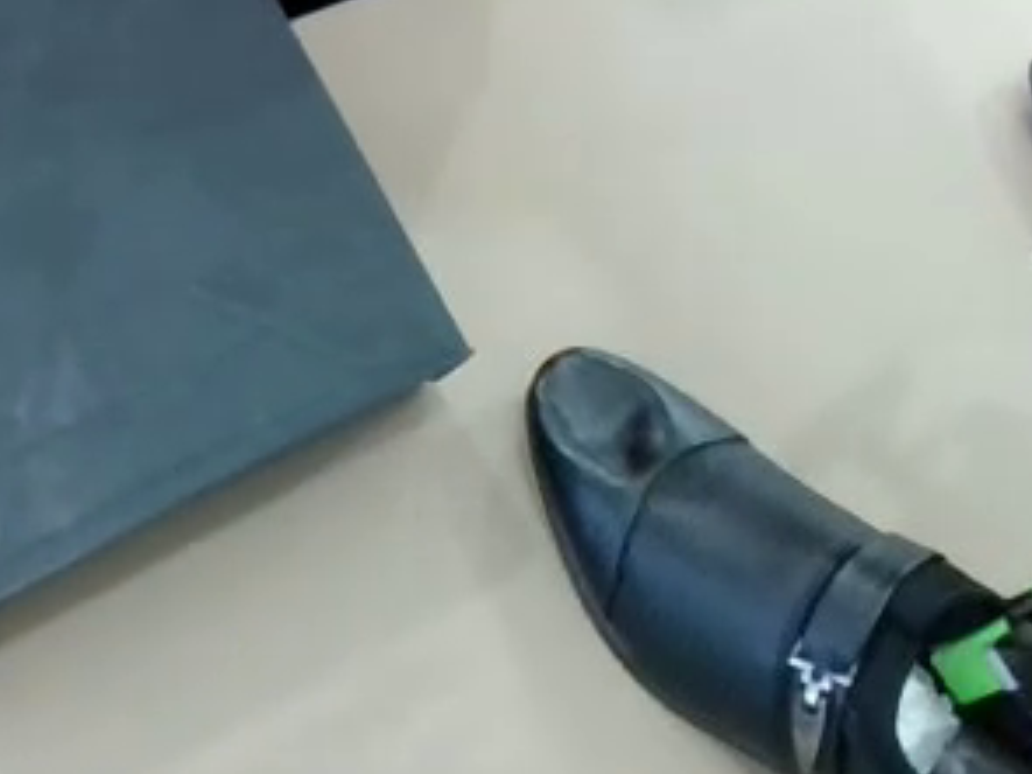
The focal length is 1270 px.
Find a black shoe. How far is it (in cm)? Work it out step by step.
Pixel: (767, 611)
Edges: (722, 738), (879, 532)
Apparent span = √((879 - 722)² + (738 - 532)²) = 259 px
True span ≈ 9.3 cm
Distance from the camera = focal length · true span / apparent span = 1270 · 9.3 / 259 = 45.6 cm
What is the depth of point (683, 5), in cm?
59.8
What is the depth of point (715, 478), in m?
0.455
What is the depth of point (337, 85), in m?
0.553
